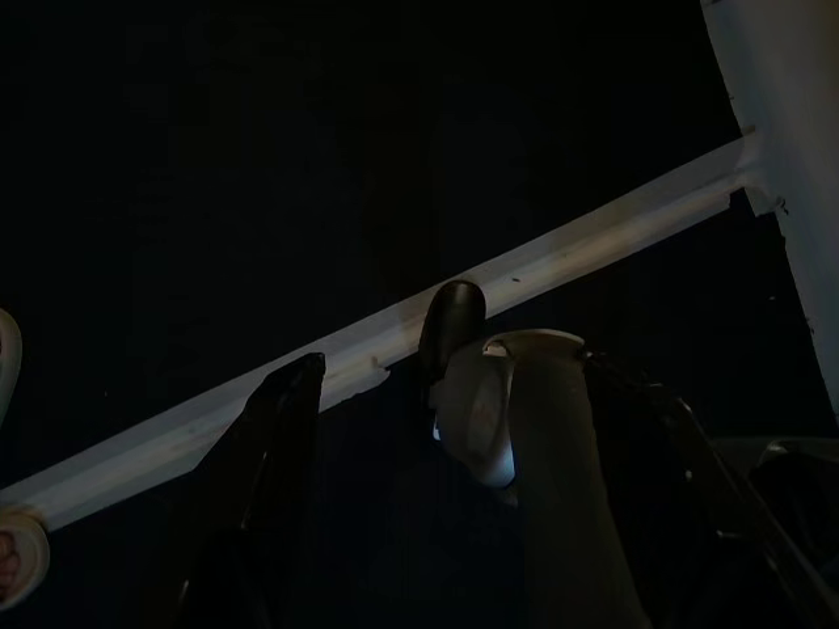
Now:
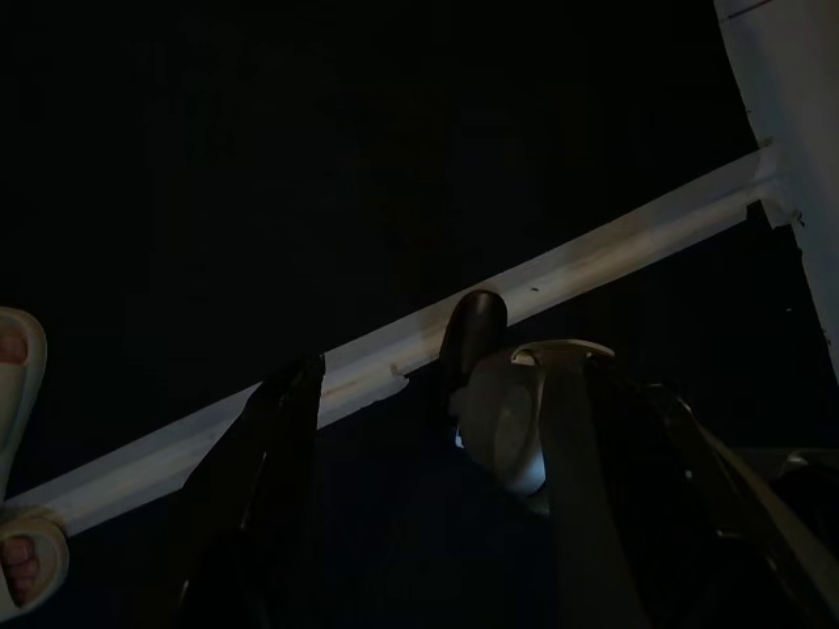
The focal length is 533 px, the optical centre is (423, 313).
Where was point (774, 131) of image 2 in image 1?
[757, 119]
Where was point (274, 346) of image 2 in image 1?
[254, 339]
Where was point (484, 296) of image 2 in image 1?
[463, 287]
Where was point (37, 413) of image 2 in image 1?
[14, 409]
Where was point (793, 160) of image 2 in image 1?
[776, 147]
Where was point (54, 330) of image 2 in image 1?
[30, 325]
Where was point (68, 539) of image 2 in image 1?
[49, 534]
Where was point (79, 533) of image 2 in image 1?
[59, 529]
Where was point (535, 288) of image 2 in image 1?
[516, 279]
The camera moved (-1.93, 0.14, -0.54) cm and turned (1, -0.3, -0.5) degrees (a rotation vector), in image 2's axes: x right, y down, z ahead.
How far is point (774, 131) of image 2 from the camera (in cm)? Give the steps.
Match in image 1: (757, 119)
Lens distortion: small
Corrected for the turn = (757, 119) rotated by (-1, 0.3, 0.5) degrees = (760, 132)
Shift in x = 760 − 774 = -14 px
Pixels from centre = 760 − 423 = 337 px
Depth = (focal length × move right − pixels from centre × move ahead) ÷ shift = (533 × (-1.93) − 337 × (-0.54)) ÷ (-14) = (-1028.69 − (-181.98)) ÷ (-14) = -846.71 ÷ (-14) = 60.5 cm
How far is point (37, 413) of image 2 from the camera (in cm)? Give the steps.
Match in image 1: (14, 409)
Lens distortion: small
Corrected for the turn = (14, 409) rotated by (-1, 0.3, 0.5) degrees = (16, 415)
Shift in x = 16 − 37 = -21 px
Pixels from centre = 16 − 423 = -407 px
Depth = (focal length × move right − pixels from centre × move ahead) ÷ shift = (533 × (-1.93) − (-407) × (-0.54)) ÷ (-21) = (-1028.69 − 219.78) ÷ (-21) = -1248.47 ÷ (-21) = 59.5 cm
